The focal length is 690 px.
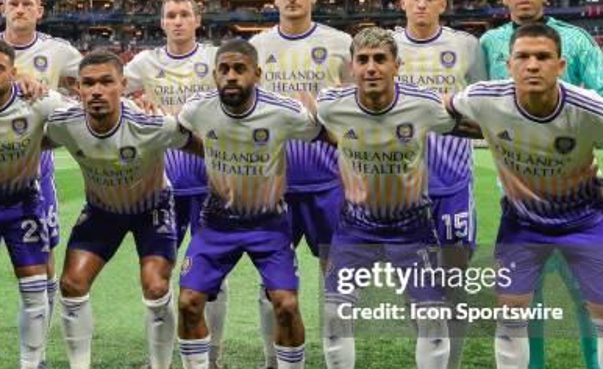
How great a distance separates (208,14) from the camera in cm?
5860

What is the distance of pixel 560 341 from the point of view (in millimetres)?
6010

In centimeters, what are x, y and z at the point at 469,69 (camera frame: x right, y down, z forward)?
(113, -78, 480)

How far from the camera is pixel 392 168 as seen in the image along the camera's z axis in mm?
4083

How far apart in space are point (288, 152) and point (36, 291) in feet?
6.36

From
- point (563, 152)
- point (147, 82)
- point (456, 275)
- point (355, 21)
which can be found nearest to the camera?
point (563, 152)

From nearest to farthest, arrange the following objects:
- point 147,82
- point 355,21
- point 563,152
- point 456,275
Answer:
point 563,152 → point 456,275 → point 147,82 → point 355,21

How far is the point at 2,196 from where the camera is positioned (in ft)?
14.7

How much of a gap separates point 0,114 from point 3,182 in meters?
0.46

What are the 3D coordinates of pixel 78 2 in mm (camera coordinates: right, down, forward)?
(-20627, -16907, 62357)

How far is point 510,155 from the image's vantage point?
394cm

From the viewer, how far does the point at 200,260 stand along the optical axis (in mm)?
4238

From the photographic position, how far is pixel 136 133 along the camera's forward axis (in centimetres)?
436

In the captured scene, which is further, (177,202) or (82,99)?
(177,202)

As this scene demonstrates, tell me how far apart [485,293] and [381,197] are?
3971mm

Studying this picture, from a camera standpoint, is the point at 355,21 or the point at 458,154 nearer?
the point at 458,154

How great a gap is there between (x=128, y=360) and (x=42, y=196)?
1428mm

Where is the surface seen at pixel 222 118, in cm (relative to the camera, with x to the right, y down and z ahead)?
(-49, -41, 424)

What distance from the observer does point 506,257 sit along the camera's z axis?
400 cm

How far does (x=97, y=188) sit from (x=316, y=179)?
148cm

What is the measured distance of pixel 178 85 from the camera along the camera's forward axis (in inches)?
209

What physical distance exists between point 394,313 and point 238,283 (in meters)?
1.98

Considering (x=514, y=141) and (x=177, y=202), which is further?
(x=177, y=202)
